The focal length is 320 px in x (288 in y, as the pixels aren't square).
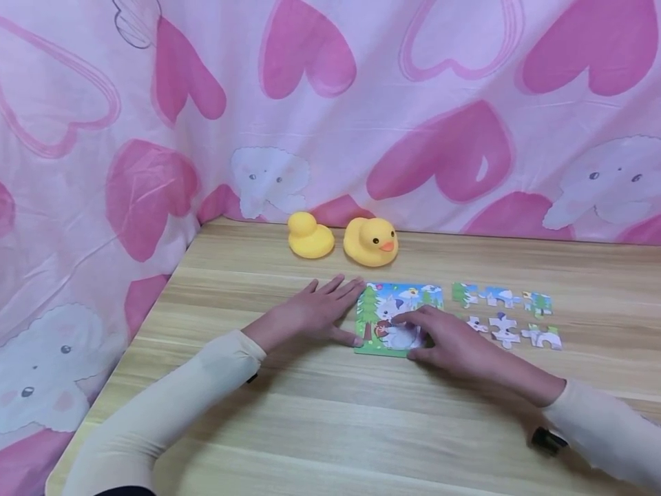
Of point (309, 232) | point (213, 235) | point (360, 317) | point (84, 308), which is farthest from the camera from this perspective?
point (213, 235)

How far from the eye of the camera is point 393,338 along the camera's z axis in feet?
1.709

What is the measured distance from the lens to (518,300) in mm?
557

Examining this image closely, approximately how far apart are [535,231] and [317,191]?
43.9 centimetres

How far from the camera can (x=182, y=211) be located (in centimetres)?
65.3

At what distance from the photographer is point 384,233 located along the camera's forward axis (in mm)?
569

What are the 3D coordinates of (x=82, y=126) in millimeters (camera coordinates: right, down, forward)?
(-339, -185, 433)

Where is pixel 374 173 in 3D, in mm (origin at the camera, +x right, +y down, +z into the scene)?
(81, -152, 588)

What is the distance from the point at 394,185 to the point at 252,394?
46.0cm

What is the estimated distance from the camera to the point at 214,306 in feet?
1.945

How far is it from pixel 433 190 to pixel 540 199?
0.624ft

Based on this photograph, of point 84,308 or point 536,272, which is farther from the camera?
point 536,272

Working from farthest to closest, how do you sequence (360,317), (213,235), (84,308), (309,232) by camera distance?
(213,235)
(309,232)
(360,317)
(84,308)

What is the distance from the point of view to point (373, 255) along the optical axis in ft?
1.961

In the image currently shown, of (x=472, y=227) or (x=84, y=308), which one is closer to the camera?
(x=84, y=308)

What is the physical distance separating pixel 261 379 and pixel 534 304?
47.3cm

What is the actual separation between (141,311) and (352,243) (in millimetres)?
410

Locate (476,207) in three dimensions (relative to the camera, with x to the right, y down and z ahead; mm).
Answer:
(281, -87, 619)

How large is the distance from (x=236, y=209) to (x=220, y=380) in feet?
1.460

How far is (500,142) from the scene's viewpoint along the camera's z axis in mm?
529

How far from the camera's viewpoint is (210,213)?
2.412 ft

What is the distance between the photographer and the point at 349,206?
2.130 ft

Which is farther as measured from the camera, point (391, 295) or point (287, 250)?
point (287, 250)
